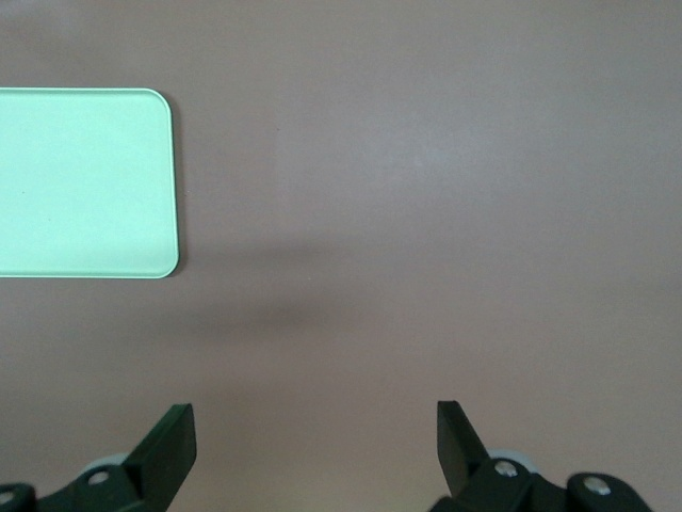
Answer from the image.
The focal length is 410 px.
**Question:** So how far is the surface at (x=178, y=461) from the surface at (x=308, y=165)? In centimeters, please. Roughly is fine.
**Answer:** 49 cm

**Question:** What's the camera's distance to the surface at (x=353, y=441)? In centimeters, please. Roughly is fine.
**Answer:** 65 cm

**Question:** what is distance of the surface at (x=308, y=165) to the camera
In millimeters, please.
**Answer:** 582 mm

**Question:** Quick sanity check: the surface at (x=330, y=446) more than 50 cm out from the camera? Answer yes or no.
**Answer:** yes

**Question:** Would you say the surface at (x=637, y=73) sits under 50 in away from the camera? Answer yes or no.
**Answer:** yes

